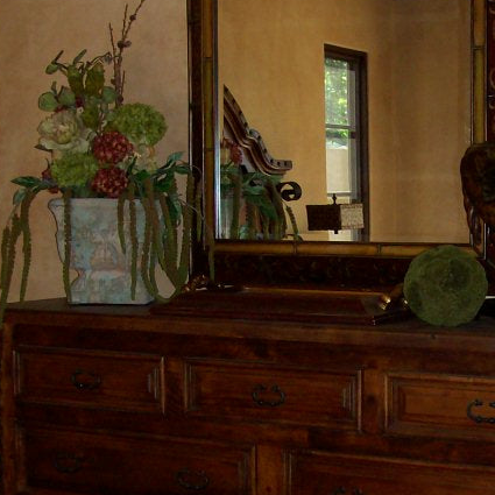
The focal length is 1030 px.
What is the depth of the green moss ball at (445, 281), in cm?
226.8
